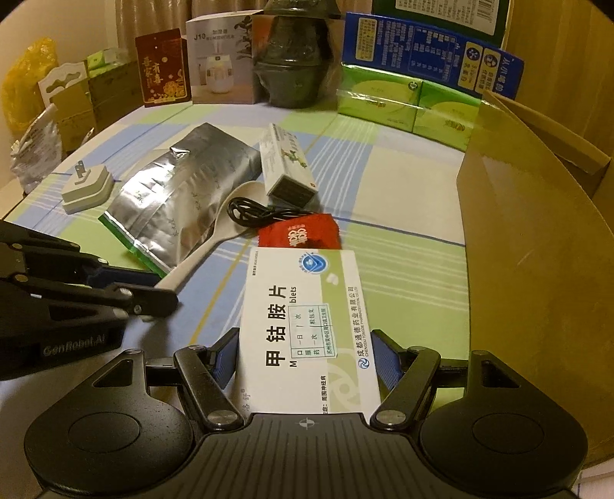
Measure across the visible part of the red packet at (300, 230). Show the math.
Physical span: about 6.0 cm
Edges: (260, 229), (339, 231)
Span in pixels = sqrt((339 - 260)^2 + (231 - 229)^2) = 79 px
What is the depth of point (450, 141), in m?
0.372
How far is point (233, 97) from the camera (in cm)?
44.4
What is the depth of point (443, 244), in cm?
23.5
